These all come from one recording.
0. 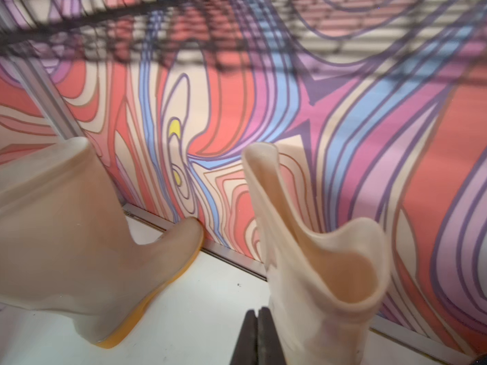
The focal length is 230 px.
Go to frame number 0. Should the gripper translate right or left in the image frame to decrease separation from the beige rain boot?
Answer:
Left
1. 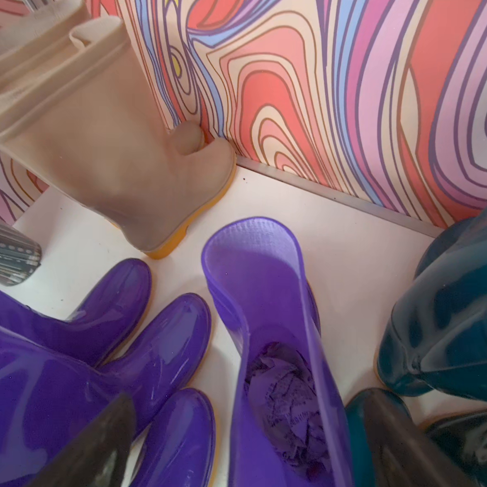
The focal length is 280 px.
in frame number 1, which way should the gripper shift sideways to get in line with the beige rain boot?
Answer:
Left
